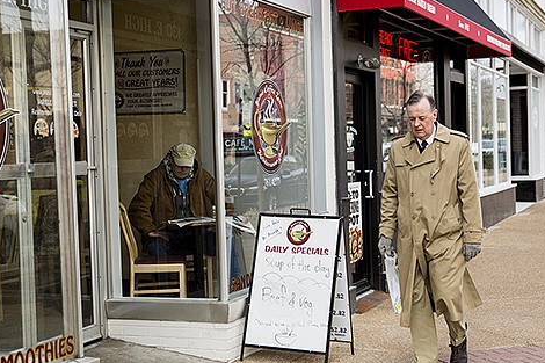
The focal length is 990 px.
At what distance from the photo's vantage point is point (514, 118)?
23453 mm

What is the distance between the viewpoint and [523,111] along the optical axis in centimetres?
2342

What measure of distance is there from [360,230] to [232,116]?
2.69 metres

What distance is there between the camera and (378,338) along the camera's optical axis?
790 cm

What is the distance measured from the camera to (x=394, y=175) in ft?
22.2

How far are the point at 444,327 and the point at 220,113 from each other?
2734 millimetres

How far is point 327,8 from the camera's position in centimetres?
875

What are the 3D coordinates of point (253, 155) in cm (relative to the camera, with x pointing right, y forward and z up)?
(-15, 776, 20)

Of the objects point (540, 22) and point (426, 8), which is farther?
point (540, 22)

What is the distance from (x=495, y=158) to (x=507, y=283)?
322 inches

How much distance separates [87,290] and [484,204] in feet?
34.3

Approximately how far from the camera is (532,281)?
10.8m

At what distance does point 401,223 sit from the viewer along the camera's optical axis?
665 centimetres

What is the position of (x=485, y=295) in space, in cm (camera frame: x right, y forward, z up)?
(215, 999, -115)

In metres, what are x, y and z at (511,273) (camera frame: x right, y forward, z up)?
(2.77, 11.45, -1.06)

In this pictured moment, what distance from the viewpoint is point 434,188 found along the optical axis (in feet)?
21.3

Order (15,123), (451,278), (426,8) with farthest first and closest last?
(426,8) > (451,278) > (15,123)

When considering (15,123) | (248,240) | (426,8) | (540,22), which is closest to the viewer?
(15,123)

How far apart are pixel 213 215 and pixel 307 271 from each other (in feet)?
2.70

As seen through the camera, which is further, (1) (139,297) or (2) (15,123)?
(1) (139,297)

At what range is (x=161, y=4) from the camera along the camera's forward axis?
291 inches

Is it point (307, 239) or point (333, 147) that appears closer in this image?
point (307, 239)

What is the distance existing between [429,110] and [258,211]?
6.16 feet
